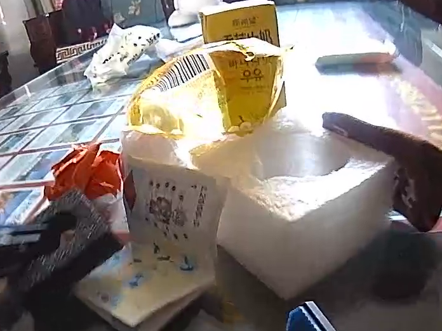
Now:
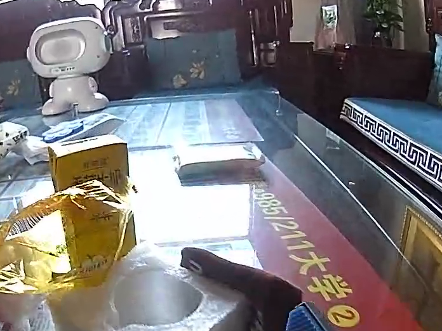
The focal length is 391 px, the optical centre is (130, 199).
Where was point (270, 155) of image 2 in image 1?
[402, 52]
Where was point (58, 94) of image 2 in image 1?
[184, 5]
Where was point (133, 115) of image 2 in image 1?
hidden
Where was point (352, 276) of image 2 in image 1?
out of view
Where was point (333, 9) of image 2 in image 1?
out of view
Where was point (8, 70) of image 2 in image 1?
out of view
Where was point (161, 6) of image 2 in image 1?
out of view
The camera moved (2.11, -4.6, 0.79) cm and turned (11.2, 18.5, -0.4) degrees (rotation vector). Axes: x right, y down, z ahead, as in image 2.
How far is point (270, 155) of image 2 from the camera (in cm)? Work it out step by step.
In image 1: (402, 52)
Lens distortion: too large to triangulate
Depth ≈ 58.1 cm
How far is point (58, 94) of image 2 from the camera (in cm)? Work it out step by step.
In image 1: (184, 5)
Lens distortion: too large to triangulate
Depth ≈ 117.7 cm
